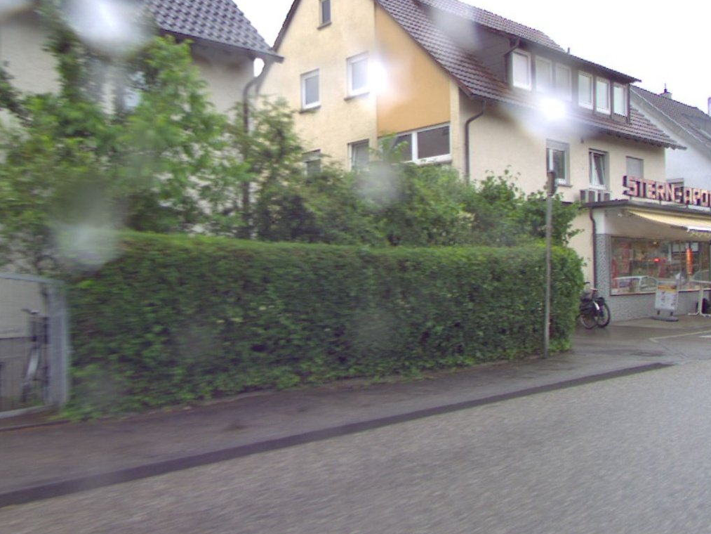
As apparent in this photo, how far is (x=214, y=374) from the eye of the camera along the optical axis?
24.3 ft

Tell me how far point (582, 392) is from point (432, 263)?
2404 millimetres

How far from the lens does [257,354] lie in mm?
7825

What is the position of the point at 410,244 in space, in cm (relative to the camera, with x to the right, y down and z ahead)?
(86, -36, 1148)

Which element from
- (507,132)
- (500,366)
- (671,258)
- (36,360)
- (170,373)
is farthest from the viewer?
(671,258)

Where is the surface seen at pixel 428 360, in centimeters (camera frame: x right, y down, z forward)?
(101, 128, 1010)

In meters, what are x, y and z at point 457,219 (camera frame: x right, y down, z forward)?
(1.75, -0.80, 12.67)

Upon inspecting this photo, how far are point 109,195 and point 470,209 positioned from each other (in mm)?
8257

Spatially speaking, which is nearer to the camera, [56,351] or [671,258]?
[56,351]

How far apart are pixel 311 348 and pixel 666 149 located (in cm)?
2445

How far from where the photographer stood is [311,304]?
8.37 metres

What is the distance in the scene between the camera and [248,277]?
7.60 metres

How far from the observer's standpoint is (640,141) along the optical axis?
2709 centimetres

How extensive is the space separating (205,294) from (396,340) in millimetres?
3135

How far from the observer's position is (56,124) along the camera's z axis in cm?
872

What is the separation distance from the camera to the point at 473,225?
46.4ft

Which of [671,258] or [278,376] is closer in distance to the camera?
[278,376]

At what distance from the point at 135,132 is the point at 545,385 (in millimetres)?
5835

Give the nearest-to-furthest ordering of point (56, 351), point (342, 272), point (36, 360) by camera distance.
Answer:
point (56, 351) < point (36, 360) < point (342, 272)

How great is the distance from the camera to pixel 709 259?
2646 cm

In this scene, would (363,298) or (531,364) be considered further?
(531,364)

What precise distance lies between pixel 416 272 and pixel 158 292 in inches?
155

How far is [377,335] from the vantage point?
9.18 meters
